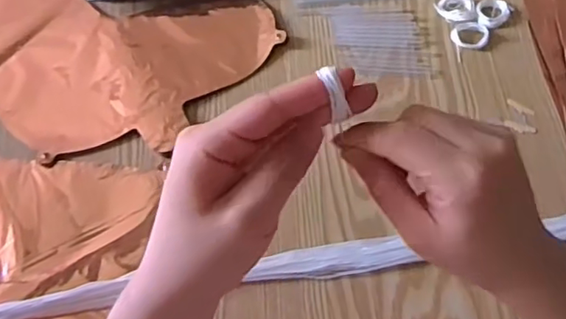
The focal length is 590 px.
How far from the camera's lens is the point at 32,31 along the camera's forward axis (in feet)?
2.015

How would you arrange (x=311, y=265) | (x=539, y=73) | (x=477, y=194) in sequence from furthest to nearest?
(x=539, y=73) > (x=311, y=265) > (x=477, y=194)

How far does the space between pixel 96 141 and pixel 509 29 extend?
406mm

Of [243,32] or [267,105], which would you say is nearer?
[267,105]

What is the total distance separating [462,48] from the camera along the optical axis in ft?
1.833

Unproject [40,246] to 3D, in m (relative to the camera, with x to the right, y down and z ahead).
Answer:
(-0.194, 0.068, 0.521)

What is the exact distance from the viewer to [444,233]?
26.3 centimetres

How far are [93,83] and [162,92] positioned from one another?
0.216ft

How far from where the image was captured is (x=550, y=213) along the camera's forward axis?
1.588 ft

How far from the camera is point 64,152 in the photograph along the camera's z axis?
547 mm

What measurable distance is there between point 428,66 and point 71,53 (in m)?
0.345

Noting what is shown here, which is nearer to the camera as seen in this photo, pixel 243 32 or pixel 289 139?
pixel 289 139

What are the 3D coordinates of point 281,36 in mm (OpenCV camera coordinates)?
(1, -120, 571)

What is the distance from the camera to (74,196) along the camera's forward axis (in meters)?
0.538

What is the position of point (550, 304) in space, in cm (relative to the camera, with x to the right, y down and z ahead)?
(14.1, 7.6, 30.1)

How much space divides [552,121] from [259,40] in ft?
0.942

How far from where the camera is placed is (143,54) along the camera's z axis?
587mm

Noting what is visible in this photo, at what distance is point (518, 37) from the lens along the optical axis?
1.827 ft

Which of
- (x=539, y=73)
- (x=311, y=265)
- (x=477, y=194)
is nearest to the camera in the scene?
(x=477, y=194)

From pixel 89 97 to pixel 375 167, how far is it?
1.210 ft

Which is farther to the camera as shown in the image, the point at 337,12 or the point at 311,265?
the point at 337,12

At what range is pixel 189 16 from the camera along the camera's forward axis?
0.604 meters

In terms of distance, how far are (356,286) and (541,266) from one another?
19.8 centimetres
